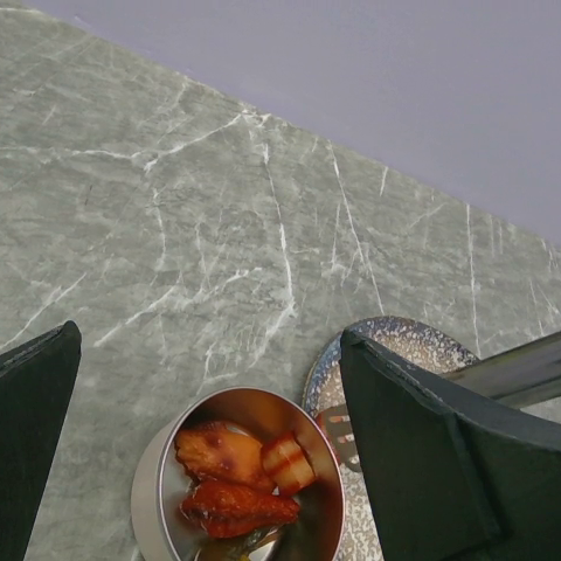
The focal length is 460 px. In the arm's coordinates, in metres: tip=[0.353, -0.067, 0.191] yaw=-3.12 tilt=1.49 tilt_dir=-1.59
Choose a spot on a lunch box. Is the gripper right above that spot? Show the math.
Lunch box: pixel (146, 497)
Where the gripper would land: (91, 457)
Error right in the picture ≈ 0.025 m
Error up in the picture ≈ -0.027 m
Picture right, in the arm's axes = (cos(yaw), sin(yaw)) = (cos(-3.12), sin(-3.12)) = (-1.000, -0.022)
Picture up, in the arm's axes = (-sin(yaw), cos(yaw)) = (0.022, -1.000)
Move = error right * picture right + error up * picture up = 0.025 * (-1.000, -0.022) + (-0.027) * (0.022, -1.000) = (-0.026, 0.026) m
Goal = tip + move = (0.353, -0.067) + (-0.026, 0.026) = (0.327, -0.041) m
Distance to move = sqrt((-0.026)^2 + 0.026^2) = 0.037 m
Lined up (within 0.02 m)? 0.037 >= 0.02, so no
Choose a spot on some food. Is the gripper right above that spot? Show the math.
Food: pixel (222, 456)
Where the gripper would land: (91, 457)
Error right in the picture ≈ 0.076 m
Error up in the picture ≈ 0.004 m
Picture right, in the arm's axes = (cos(yaw), sin(yaw)) = (cos(-3.12), sin(-3.12)) = (-1.000, -0.022)
Picture up, in the arm's axes = (-sin(yaw), cos(yaw)) = (0.022, -1.000)
Move = error right * picture right + error up * picture up = 0.076 * (-1.000, -0.022) + 0.004 * (0.022, -1.000) = (-0.076, -0.006) m
Goal = tip + move = (0.353, -0.067) + (-0.076, -0.006) = (0.277, -0.073) m
Distance to move = sqrt((-0.076)^2 + (-0.006)^2) = 0.076 m
Lined up (within 0.02 m)? 0.076 >= 0.02, so no
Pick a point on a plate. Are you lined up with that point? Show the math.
Plate: pixel (409, 336)
Where the gripper would land: (91, 457)
Error right in the picture ≈ 0.274 m
Error up in the picture ≈ 0.140 m
Picture right, in the arm's axes = (cos(yaw), sin(yaw)) = (cos(-3.12), sin(-3.12)) = (-1.000, -0.022)
Picture up, in the arm's axes = (-sin(yaw), cos(yaw)) = (0.022, -1.000)
Move = error right * picture right + error up * picture up = 0.274 * (-1.000, -0.022) + 0.140 * (0.022, -1.000) = (-0.271, -0.146) m
Goal = tip + move = (0.353, -0.067) + (-0.271, -0.146) = (0.082, -0.213) m
Distance to move = sqrt((-0.271)^2 + (-0.146)^2) = 0.308 m
Lined up (within 0.02 m)? 0.308 >= 0.02, so no
